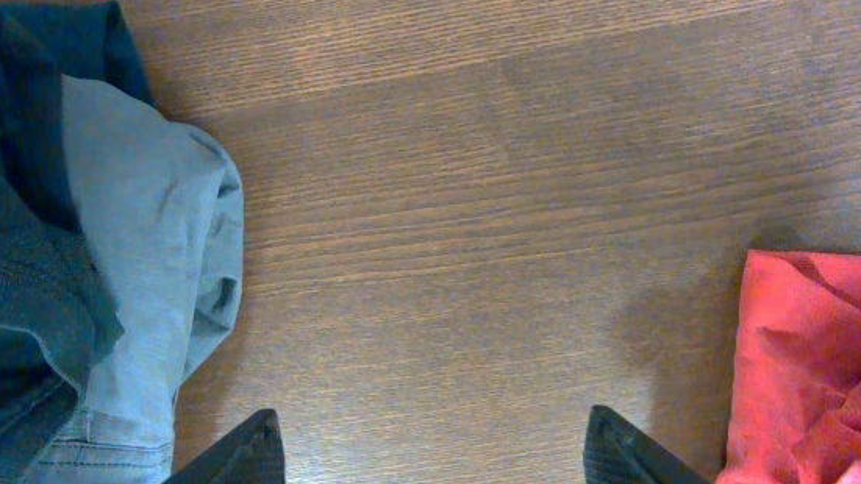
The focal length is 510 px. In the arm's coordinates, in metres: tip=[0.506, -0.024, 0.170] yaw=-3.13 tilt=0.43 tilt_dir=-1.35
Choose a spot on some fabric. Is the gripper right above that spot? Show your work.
Fabric: pixel (844, 300)
Spot straight below the gripper: (467, 307)
Offset right in the image ≈ 0.181 m
Offset up in the image ≈ 0.008 m
Image right, in the arm's axes = (cos(yaw), sin(yaw)) = (cos(-3.13), sin(-3.13)) = (-1.000, -0.012)
Image up, in the arm's axes = (-sin(yaw), cos(yaw)) = (0.012, -1.000)
Move = offset right * image right + offset up * image up = 0.181 * (-1.000, -0.012) + 0.008 * (0.012, -1.000) = (-0.181, -0.010) m
Target = tip + move = (0.506, -0.024) + (-0.181, -0.010) = (0.325, -0.034) m
Length of the move = sqrt((-0.181)^2 + (-0.010)^2) = 0.181 m
Lined up (within 0.02 m)? 0.181 >= 0.02, so no
